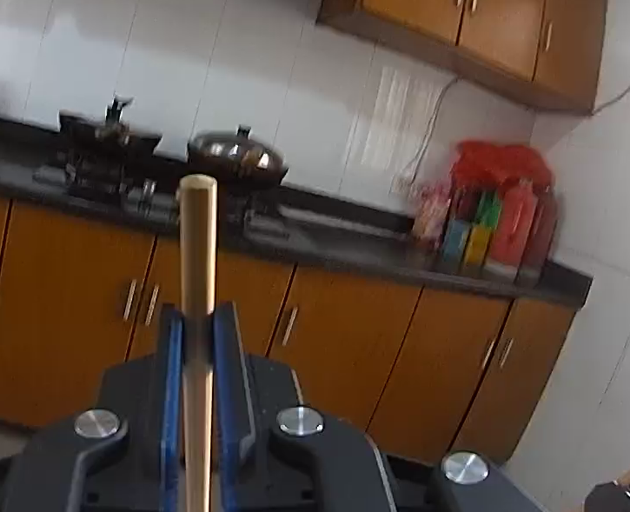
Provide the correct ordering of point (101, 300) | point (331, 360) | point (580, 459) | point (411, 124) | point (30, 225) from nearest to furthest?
point (30, 225) < point (101, 300) < point (331, 360) < point (580, 459) < point (411, 124)

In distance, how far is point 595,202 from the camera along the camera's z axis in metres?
1.856

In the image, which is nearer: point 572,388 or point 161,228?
point 161,228

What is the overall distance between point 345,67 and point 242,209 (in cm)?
71.5

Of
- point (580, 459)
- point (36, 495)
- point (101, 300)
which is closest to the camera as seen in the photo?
point (36, 495)

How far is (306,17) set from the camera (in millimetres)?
1790

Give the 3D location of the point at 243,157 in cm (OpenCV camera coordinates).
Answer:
(-19.8, -27.5, 147.1)

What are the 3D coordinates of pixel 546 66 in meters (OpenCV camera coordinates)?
(0.885, -0.652, 1.759)

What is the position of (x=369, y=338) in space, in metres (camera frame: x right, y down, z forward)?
(0.165, 0.241, 1.553)

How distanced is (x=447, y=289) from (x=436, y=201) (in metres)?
0.543

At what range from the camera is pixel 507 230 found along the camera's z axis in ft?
6.125

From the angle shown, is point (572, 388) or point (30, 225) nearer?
point (30, 225)

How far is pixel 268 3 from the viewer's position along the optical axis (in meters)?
1.734

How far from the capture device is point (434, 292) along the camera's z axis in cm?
158.1

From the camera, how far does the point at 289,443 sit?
8.1cm

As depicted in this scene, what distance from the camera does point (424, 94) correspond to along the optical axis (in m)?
2.018

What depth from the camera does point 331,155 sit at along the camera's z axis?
6.405 feet

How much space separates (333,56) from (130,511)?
1.948 metres

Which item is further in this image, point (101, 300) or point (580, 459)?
point (580, 459)

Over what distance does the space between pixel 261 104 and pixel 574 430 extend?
165.2 cm

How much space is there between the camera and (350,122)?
194.5 centimetres

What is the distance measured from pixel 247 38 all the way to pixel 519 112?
1244 millimetres
